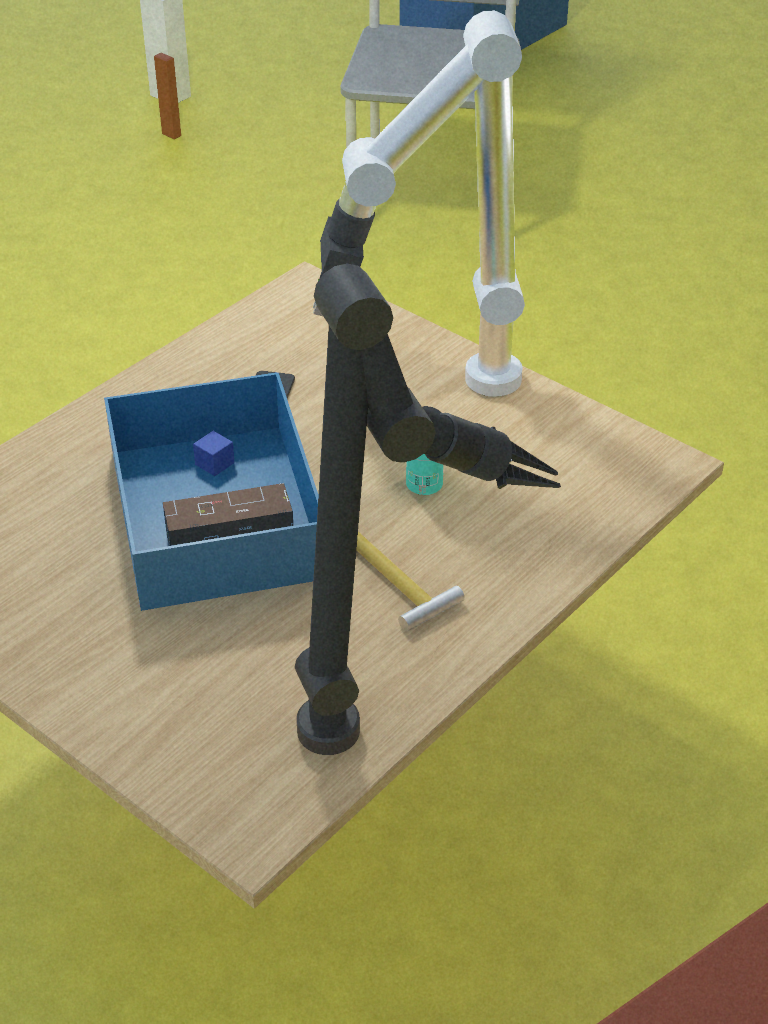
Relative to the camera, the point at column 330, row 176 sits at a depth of 4.61 m.
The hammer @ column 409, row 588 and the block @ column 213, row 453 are 0.44 m apart.
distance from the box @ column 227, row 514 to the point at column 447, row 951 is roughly 0.85 m
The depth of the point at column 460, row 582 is 2.44 m.
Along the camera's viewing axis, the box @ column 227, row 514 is 2.45 m out.
